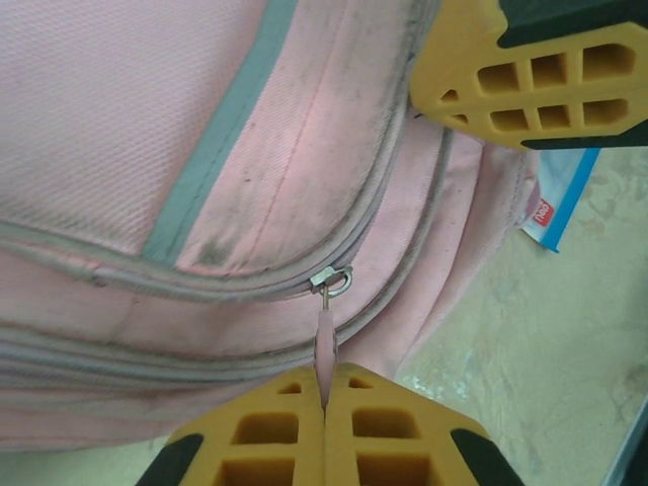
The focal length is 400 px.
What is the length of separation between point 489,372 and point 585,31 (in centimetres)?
19.5

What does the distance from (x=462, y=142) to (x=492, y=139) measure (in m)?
0.024

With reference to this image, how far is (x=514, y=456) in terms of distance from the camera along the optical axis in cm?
22.0

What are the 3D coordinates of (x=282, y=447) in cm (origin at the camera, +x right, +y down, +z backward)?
(-0.6, 3.2, -6.0)

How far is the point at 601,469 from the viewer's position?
0.236 meters

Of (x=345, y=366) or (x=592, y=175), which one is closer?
(x=345, y=366)

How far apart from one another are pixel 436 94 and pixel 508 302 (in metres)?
0.178

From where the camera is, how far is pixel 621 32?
8.2cm

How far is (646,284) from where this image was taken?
0.293 metres

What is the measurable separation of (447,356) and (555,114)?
5.99 inches

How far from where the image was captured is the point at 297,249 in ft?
0.428

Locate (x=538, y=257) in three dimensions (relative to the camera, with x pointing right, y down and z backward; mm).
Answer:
(148, 12, -266)

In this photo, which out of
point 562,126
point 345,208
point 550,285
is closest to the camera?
point 562,126

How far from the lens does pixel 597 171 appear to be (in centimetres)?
31.2

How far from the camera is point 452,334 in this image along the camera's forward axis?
0.752 ft

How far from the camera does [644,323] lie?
0.923 feet
